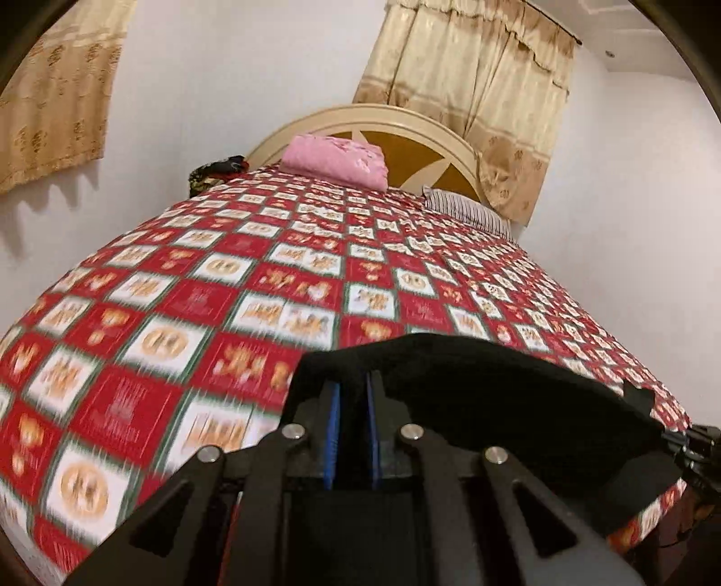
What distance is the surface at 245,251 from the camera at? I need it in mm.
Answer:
476 mm.
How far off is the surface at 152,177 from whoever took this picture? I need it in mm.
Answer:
1184 mm.
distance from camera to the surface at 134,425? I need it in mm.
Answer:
172 mm.
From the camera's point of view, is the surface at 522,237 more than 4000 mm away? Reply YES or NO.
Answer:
NO.
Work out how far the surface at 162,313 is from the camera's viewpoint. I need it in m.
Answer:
0.294 m.
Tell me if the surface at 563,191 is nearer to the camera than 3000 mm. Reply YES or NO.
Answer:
YES.
